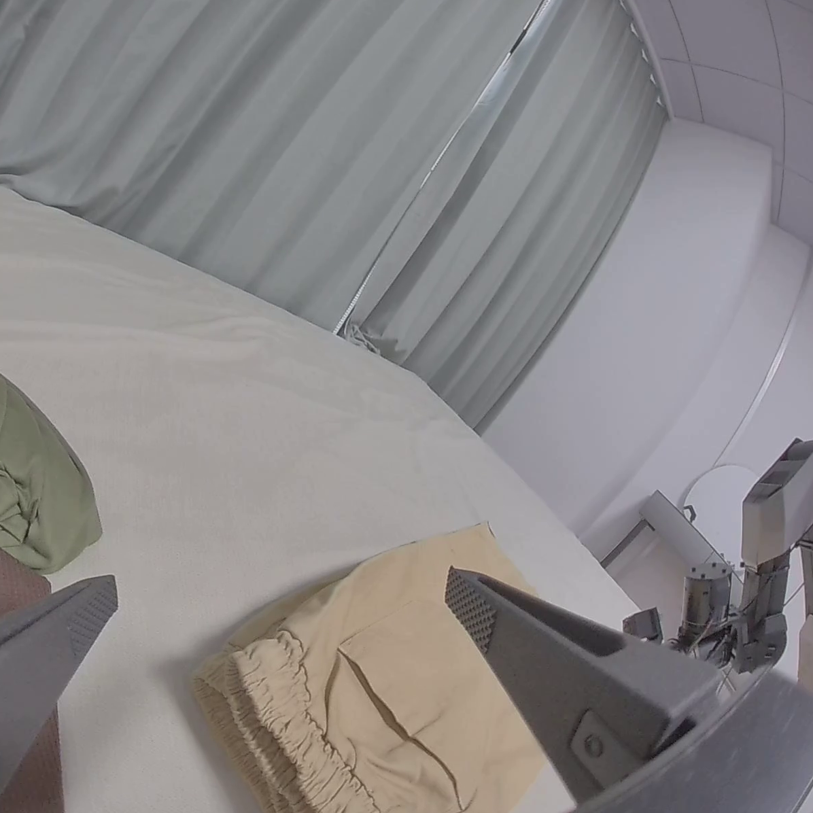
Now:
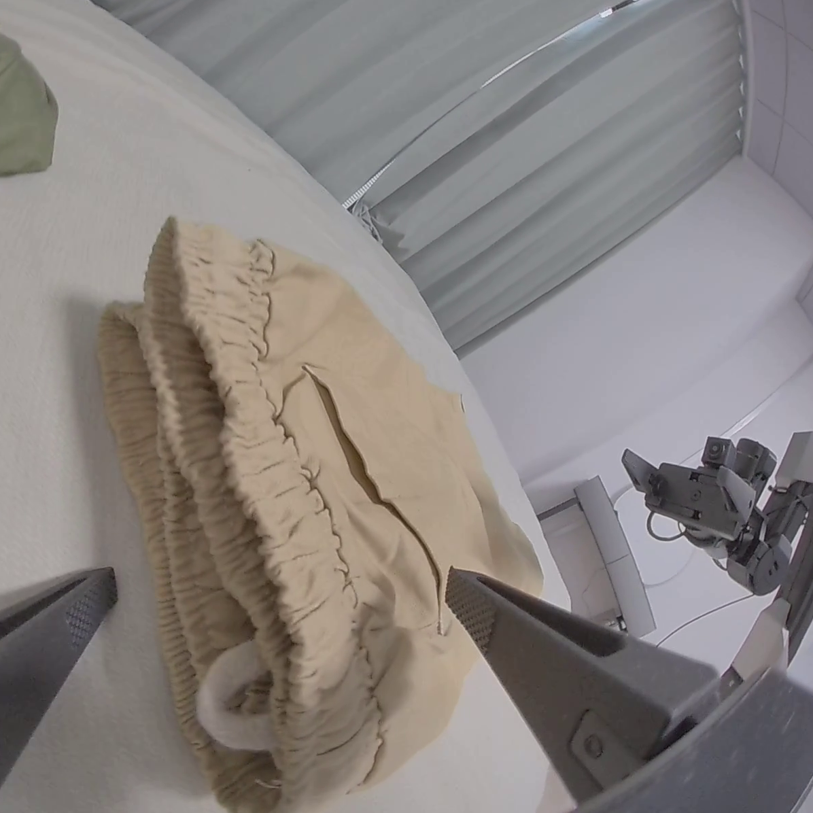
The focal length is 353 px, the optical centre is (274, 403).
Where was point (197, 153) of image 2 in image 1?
[201, 403]
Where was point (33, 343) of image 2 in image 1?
[156, 709]
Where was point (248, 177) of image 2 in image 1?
[248, 394]
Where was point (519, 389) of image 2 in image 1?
[552, 437]
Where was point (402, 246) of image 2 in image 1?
[399, 349]
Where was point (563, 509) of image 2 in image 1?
[633, 537]
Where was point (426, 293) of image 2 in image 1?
[436, 382]
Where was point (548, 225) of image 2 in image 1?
[526, 277]
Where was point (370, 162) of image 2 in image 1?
[347, 286]
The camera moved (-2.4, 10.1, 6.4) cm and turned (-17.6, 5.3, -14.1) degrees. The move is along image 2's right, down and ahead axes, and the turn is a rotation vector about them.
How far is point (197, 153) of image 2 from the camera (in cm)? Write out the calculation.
In image 1: (201, 403)
Lens distortion: too large to triangulate
Depth ≈ 29.0 cm
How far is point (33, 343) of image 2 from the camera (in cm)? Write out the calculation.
In image 1: (156, 709)
Lens distortion: too large to triangulate
Depth ≈ 9.6 cm
